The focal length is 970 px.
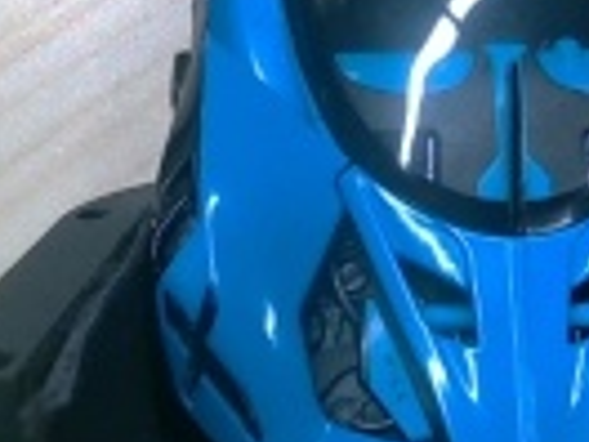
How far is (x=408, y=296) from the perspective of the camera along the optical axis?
2.96 inches

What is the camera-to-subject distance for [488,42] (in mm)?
78

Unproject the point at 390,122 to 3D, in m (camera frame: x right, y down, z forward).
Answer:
(0.008, -0.008, 0.078)

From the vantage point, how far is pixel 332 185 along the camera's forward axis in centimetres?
7.9

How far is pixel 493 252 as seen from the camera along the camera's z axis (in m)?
0.074

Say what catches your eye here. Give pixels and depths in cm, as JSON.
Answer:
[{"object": "car", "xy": [506, 203], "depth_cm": 7.5}]

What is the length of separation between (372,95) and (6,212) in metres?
0.060

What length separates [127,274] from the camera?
0.081 metres

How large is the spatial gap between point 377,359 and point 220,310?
13 mm

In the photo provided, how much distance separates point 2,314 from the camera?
7.4cm

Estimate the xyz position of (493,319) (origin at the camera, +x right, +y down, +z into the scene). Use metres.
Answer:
(0.015, 0.008, 0.073)

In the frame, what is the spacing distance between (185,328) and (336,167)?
18 mm

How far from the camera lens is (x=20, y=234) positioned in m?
0.120

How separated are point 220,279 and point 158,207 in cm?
1.1

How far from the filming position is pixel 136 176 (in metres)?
0.122
